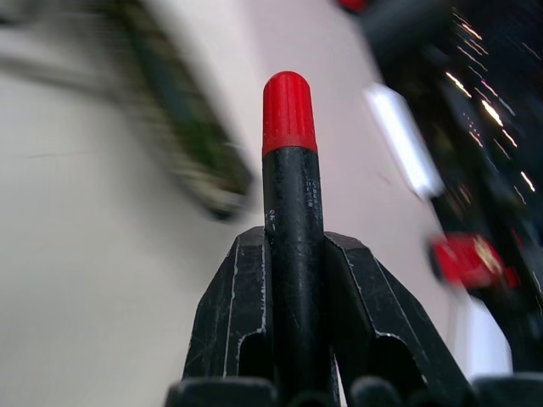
Input: How far do you reckon the spot at pixel x=213, y=294 is from the spot at pixel x=291, y=324? Answer in centimeters. A rough figure will do.
Output: about 2cm
Input: What's the distance to the spot at pixel x=377, y=292 from the camera position? Answer in centimeters. A rough figure will do.
Output: about 6cm
Input: How far into the scene is the spot at pixel x=276, y=365, counting from the camera? Answer in centimeters. A rough figure will do.
Output: about 7cm
